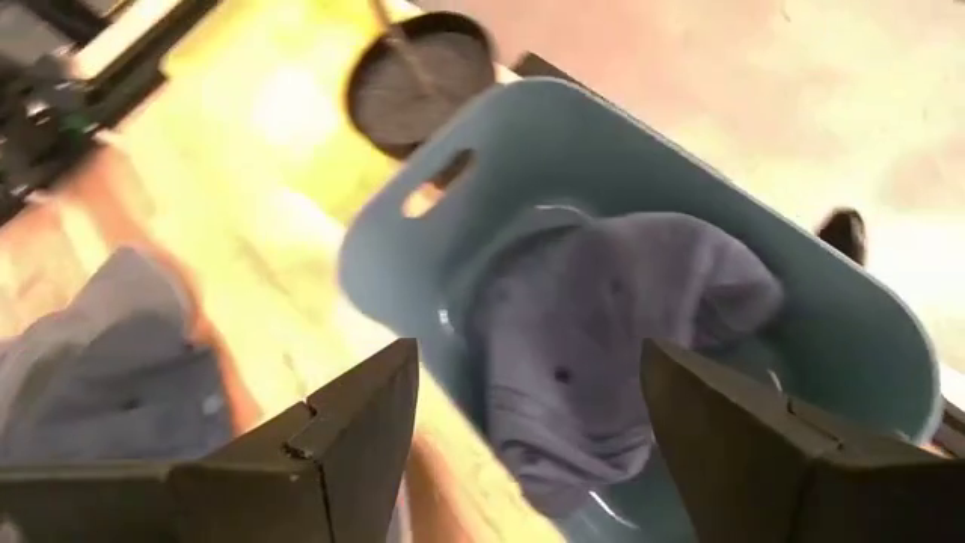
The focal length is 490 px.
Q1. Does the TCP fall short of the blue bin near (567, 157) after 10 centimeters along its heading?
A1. yes

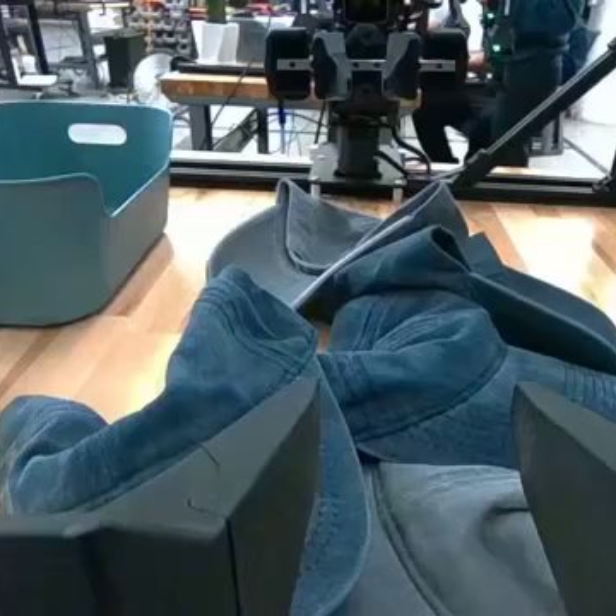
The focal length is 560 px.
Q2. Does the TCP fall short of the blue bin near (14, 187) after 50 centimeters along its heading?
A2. no

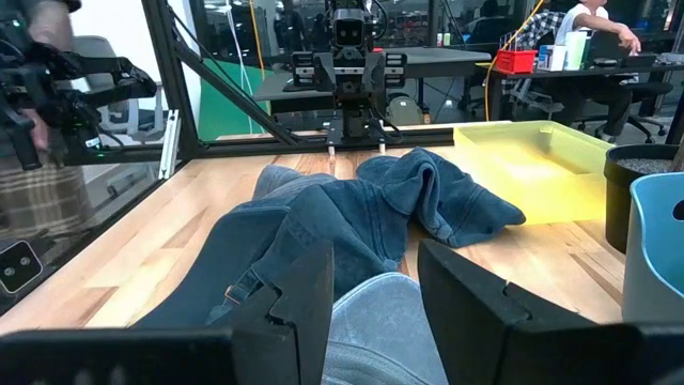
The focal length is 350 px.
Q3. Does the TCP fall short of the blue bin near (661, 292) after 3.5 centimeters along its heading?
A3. yes

